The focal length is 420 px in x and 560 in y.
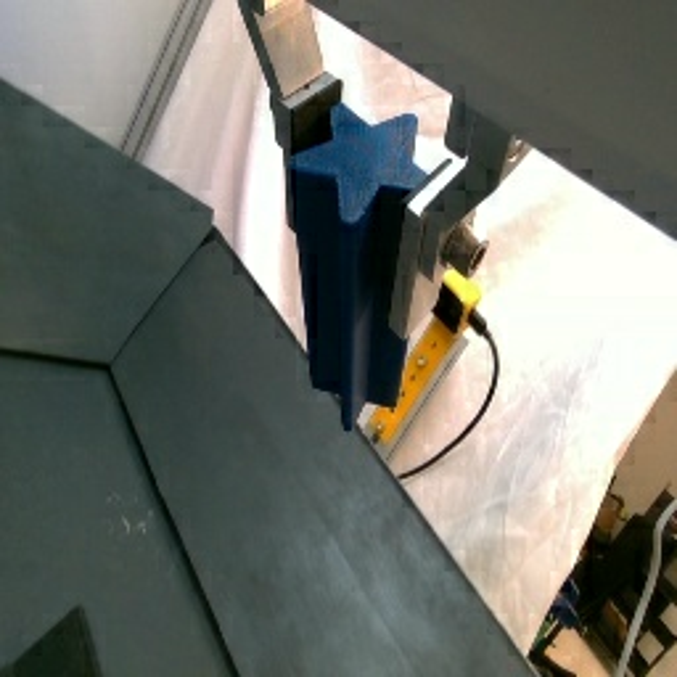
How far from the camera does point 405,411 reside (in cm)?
50.6

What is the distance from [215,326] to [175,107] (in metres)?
0.545

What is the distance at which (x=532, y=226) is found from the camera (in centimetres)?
55.8

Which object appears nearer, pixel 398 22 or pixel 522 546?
pixel 398 22

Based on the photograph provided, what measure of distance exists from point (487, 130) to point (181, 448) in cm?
42.7

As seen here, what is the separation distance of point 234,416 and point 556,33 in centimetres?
44.3

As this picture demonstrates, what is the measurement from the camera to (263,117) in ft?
2.620

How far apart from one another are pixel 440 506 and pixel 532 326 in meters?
0.192

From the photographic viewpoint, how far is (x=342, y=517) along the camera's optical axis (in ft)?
1.372

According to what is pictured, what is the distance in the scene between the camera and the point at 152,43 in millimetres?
872

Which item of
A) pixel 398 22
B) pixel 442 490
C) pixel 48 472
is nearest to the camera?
pixel 398 22

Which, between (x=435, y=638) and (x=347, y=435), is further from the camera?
(x=347, y=435)

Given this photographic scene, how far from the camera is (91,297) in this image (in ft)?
1.588

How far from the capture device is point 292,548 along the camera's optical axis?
0.399 meters

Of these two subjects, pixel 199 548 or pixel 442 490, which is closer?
pixel 199 548

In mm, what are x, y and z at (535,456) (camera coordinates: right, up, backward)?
(202, -85, -405)

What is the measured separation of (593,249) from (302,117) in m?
0.494

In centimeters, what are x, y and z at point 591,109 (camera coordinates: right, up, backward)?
(4.2, 2.8, -6.5)

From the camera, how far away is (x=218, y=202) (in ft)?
2.769

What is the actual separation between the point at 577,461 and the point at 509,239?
0.266 m

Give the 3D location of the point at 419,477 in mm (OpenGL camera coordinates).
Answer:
(113, -130, -526)

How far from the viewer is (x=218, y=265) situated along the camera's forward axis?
597 millimetres

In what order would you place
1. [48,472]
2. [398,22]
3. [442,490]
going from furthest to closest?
[442,490], [48,472], [398,22]
